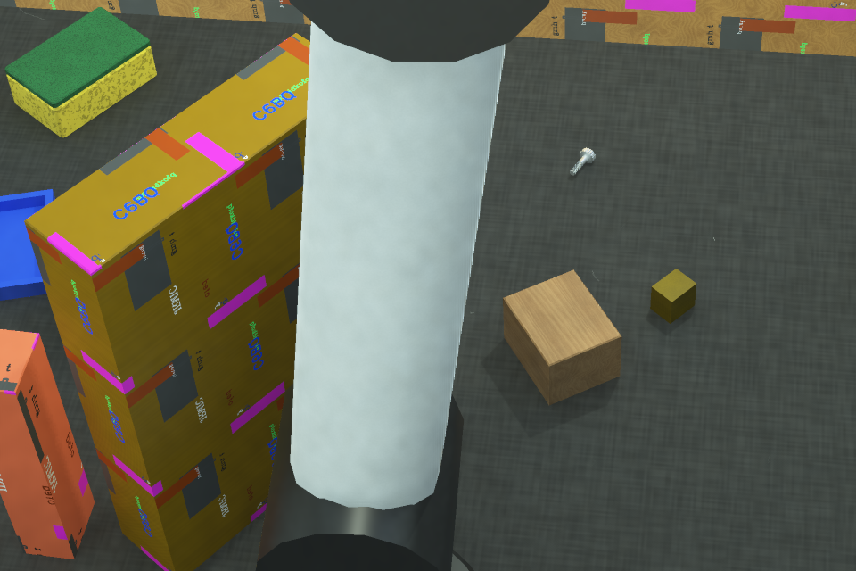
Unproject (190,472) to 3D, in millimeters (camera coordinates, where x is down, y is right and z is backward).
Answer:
(115, -147, -1142)

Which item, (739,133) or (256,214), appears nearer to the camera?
(256,214)

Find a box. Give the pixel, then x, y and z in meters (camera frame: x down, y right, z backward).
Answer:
(187, 306), at (0.012, -0.136, -1.050)

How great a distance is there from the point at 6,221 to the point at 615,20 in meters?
0.708

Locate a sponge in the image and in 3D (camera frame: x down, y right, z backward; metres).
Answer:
(81,71), at (-0.170, -0.275, -1.472)

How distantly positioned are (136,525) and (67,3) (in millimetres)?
902

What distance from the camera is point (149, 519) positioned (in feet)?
3.814

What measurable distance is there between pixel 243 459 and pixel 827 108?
0.572 meters

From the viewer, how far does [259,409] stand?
1163mm

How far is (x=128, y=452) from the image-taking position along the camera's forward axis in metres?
1.110

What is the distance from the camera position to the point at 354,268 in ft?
2.724

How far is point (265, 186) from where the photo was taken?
3.430ft

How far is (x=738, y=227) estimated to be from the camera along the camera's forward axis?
138.1 cm

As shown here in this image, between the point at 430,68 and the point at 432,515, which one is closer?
the point at 430,68

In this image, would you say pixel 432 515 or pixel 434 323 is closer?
pixel 434 323

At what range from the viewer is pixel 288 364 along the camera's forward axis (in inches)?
45.72

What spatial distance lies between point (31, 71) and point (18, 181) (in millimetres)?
92

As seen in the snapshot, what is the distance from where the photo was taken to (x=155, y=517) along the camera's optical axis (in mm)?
1149

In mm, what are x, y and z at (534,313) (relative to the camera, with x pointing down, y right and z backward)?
(19, 73, -1276)
